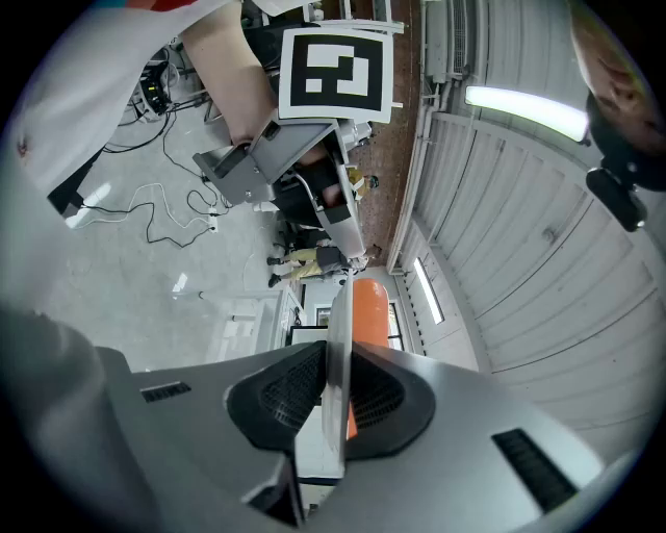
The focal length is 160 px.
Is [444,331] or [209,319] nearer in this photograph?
[209,319]

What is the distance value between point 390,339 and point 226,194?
14.247 feet

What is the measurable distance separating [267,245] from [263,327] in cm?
176.2

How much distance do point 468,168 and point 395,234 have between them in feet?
7.11

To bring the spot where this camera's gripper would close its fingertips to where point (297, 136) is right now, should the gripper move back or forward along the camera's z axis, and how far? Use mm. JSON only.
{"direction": "back", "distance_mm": 25}

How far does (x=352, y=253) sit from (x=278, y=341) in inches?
34.49

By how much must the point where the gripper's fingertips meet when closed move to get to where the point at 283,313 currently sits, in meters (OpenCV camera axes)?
(-0.316, 0.267, 0.848)

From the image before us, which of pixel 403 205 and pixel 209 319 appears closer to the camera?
pixel 209 319

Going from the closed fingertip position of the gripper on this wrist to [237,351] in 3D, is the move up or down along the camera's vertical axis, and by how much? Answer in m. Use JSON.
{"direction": "down", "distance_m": 0.905}

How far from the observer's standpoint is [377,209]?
3.27m

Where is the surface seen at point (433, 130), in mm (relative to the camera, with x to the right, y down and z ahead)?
(1681, -2260, 1925)

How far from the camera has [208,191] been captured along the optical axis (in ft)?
3.79

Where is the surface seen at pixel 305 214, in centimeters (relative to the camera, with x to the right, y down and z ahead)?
(-3.1, -5.2, 16.3)

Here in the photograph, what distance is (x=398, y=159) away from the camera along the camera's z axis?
2.44 m

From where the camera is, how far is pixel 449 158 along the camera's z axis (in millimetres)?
1819

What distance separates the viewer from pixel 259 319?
3.300 feet

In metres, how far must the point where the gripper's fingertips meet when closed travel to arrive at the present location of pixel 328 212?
0.10

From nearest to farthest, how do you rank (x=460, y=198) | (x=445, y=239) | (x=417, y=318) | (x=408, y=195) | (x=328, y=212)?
(x=328, y=212), (x=460, y=198), (x=445, y=239), (x=408, y=195), (x=417, y=318)

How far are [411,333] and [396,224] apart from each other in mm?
2649

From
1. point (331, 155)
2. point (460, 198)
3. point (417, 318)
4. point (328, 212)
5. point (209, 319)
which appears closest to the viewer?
point (331, 155)

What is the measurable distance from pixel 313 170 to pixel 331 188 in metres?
0.02

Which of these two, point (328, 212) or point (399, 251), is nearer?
point (328, 212)

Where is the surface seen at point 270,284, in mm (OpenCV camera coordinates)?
(-1022, 334, 2395)

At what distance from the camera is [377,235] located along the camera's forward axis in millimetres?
3838

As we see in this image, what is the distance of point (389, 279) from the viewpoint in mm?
4494

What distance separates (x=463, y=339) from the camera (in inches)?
71.95

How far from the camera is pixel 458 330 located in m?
1.97
